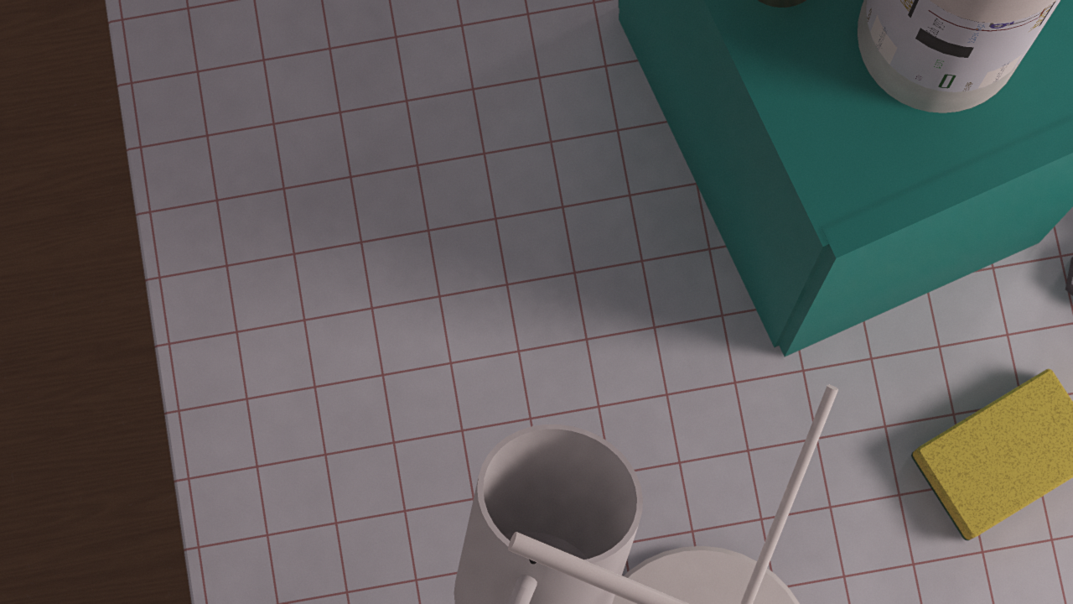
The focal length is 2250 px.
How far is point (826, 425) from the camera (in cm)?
148.3
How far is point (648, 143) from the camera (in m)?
1.522
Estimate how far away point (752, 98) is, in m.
1.194
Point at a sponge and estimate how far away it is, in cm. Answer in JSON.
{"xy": [1002, 455], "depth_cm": 144.9}
